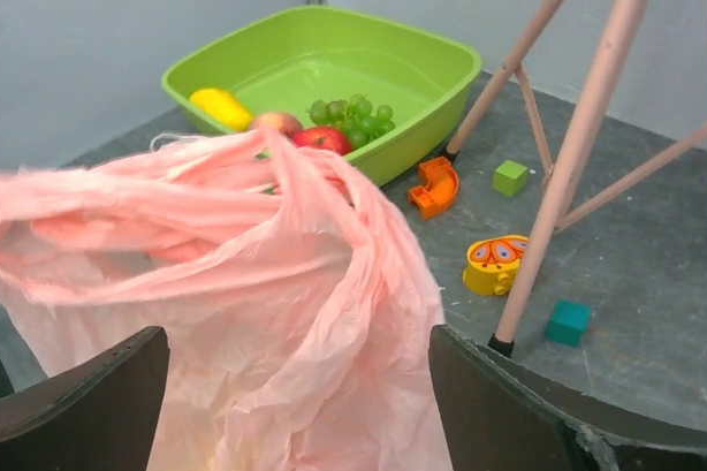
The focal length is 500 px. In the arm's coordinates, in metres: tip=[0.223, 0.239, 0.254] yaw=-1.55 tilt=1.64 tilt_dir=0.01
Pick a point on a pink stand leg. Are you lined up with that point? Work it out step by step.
Pink stand leg: pixel (565, 173)
Going straight down, the gripper lands at: (324, 460)
Offset right in the image ≈ 0.164 m
Offset up in the image ≈ 0.181 m
Image right, in the arm's axes = (cos(yaw), sin(yaw)) = (cos(-1.55), sin(-1.55)) = (0.021, -1.000)
Image up, in the arm's axes = (-sin(yaw), cos(yaw)) = (1.000, 0.021)
Move = offset right × image right + offset up × image up = 0.164 × (0.021, -1.000) + 0.181 × (1.000, 0.021) = (0.184, -0.160) m
New position = tip + move = (0.223, 0.239) + (0.184, -0.160) = (0.407, 0.079) m
Length of the move = √(0.184² + (-0.160)²) = 0.244 m
Lined up (within 0.02 m)? 0.244 ≥ 0.02, so no
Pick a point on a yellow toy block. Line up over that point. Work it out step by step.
Yellow toy block: pixel (494, 264)
Going straight down, the gripper lands at: (324, 460)
Offset right in the image ≈ 0.144 m
Offset up in the image ≈ 0.213 m
Image right, in the arm's axes = (cos(yaw), sin(yaw)) = (cos(-1.55), sin(-1.55)) = (0.021, -1.000)
Image up, in the arm's axes = (-sin(yaw), cos(yaw)) = (1.000, 0.021)
Move = offset right × image right + offset up × image up = 0.144 × (0.021, -1.000) + 0.213 × (1.000, 0.021) = (0.216, -0.140) m
New position = tip + move = (0.223, 0.239) + (0.216, -0.140) = (0.439, 0.099) m
Length of the move = √(0.216² + (-0.140)²) = 0.257 m
Lined up already (within 0.02 m)? 0.257 ≥ 0.02, so no
